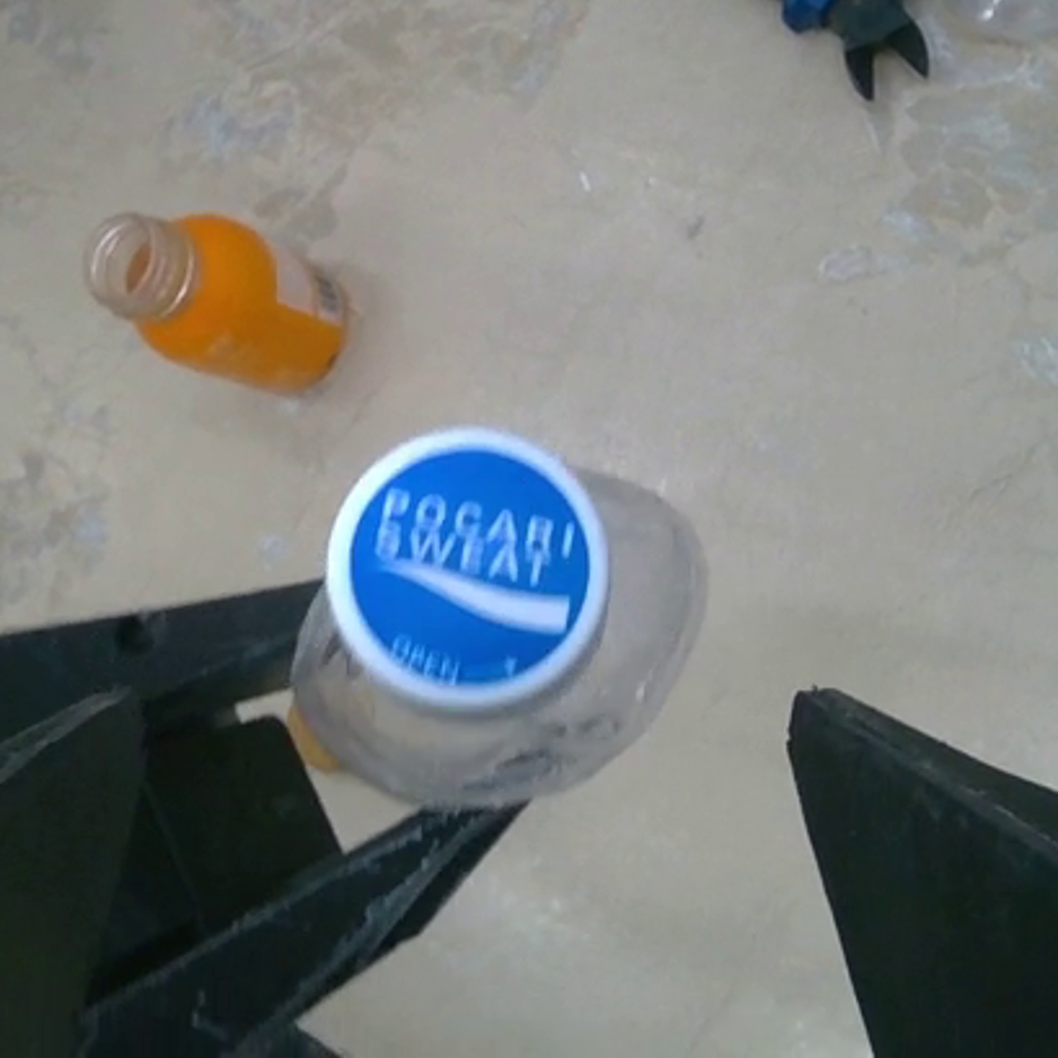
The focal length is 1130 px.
Which edge should a side-to-side scan start from, left or right, if the orange bottle at (x=234, y=303) is meant to come after the blue cap at (x=466, y=565)?
Answer:
Right
If the hand sits mid-frame, which side of it, right or left, has more room to spare because of the orange bottle at (x=234, y=303)?
Answer:
Right
